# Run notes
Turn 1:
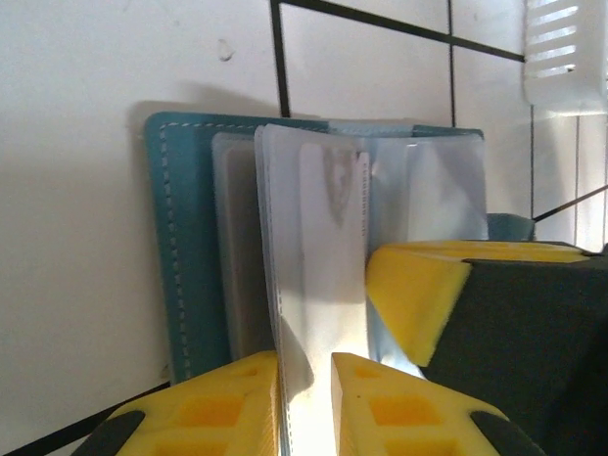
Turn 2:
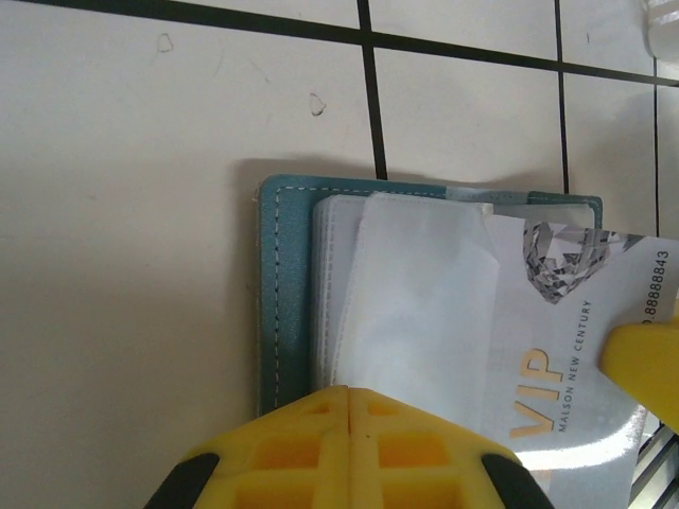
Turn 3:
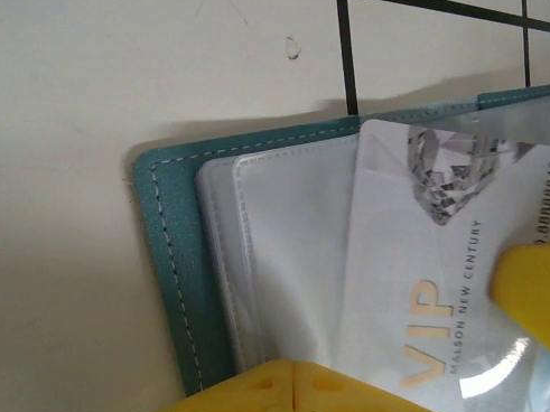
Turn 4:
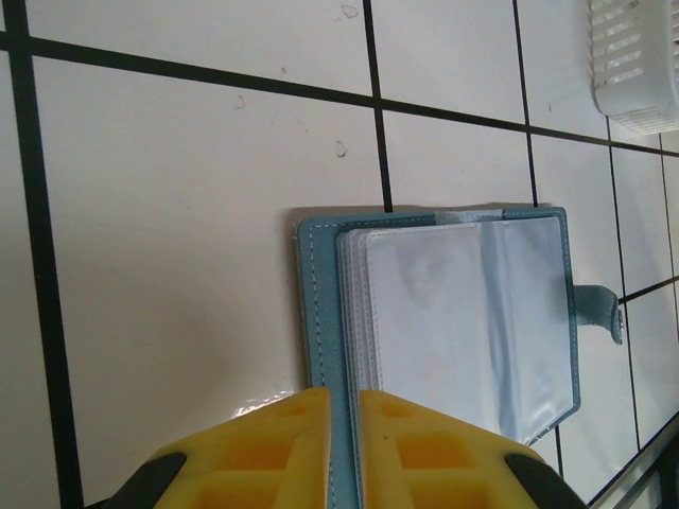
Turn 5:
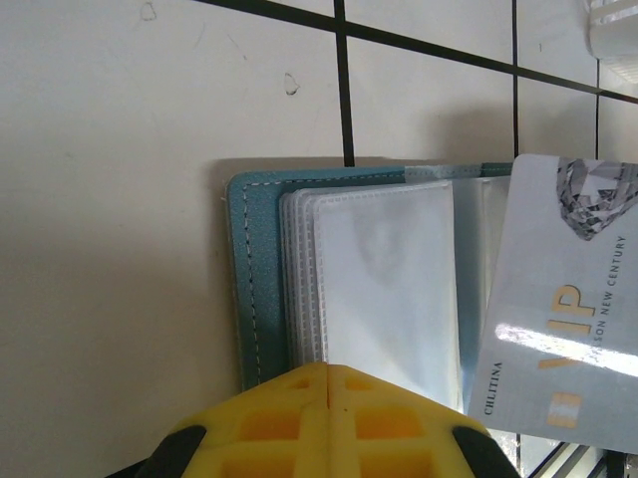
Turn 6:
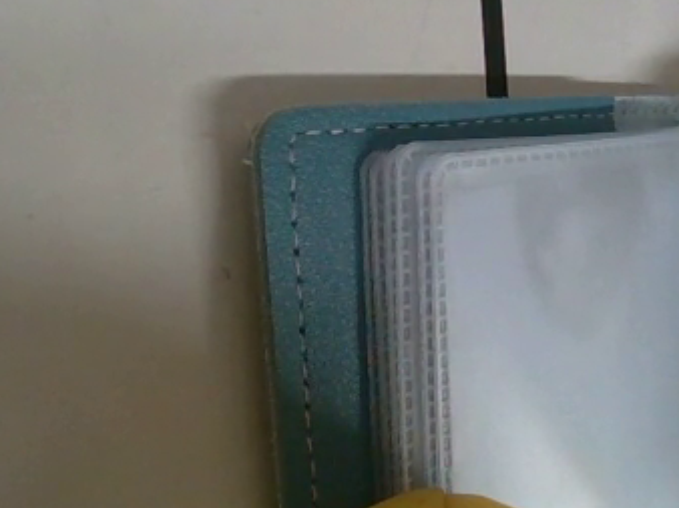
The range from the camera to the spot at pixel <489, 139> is 4 inches.
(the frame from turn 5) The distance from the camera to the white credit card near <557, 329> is 5 inches.
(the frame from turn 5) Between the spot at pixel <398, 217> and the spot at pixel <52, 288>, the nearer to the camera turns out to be the spot at pixel <52, 288>.
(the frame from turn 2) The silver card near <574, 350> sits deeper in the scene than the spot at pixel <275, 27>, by 1 inch.
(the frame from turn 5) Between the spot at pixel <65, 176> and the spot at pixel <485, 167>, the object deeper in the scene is the spot at pixel <485, 167>.
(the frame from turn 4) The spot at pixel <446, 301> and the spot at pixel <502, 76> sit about 5 inches from each other.
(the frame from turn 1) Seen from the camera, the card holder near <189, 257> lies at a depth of 4 inches.
